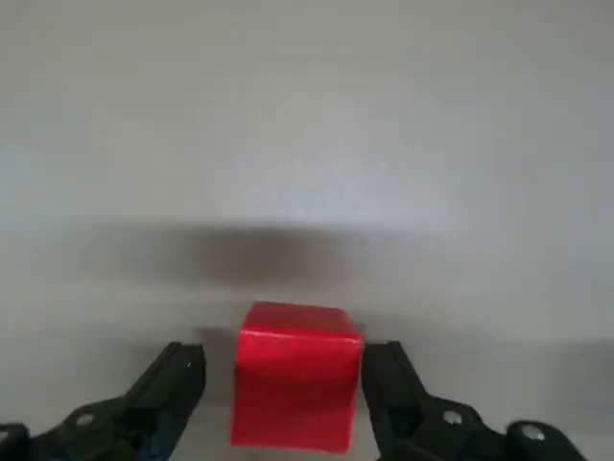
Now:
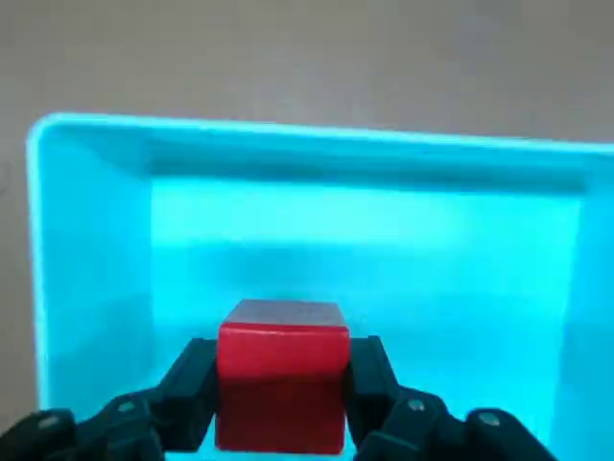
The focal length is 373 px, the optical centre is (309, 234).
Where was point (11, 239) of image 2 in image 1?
out of view
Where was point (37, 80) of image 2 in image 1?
out of view
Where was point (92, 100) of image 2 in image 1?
out of view
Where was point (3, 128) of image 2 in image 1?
out of view
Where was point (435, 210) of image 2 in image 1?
out of view
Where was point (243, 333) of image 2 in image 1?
moved
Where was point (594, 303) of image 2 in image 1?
out of view
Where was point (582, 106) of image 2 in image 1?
out of view
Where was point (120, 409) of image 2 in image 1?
on the gripper
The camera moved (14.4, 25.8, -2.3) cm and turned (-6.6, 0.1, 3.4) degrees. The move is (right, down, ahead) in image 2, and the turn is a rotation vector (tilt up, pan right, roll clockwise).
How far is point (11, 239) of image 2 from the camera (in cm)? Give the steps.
Same point in image 1: out of view, so can't triangulate
Depth by eye ≈ 24.7 cm
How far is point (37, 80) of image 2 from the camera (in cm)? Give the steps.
Same point in image 1: out of view, so can't triangulate
Depth by eye ≈ 23.6 cm
